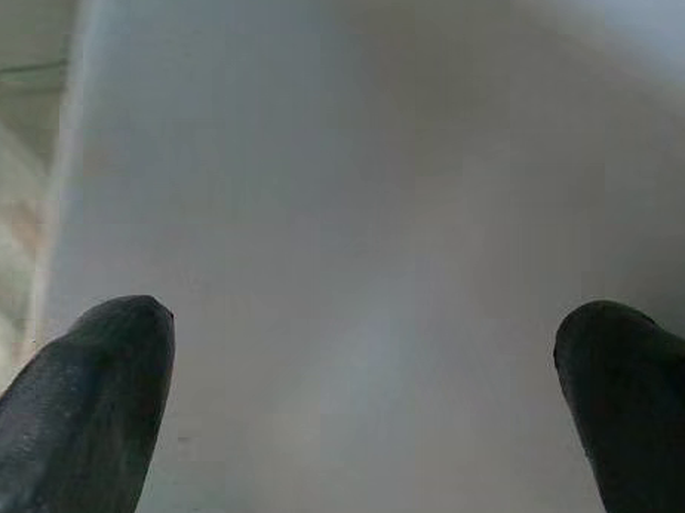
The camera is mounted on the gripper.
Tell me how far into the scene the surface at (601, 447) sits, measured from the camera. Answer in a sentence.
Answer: It's roughly 8.6 cm from the lens.
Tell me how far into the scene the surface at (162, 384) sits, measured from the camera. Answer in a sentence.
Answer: It's roughly 7.5 cm from the lens.
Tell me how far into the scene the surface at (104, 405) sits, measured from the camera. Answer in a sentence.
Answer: It's roughly 6.4 cm from the lens.
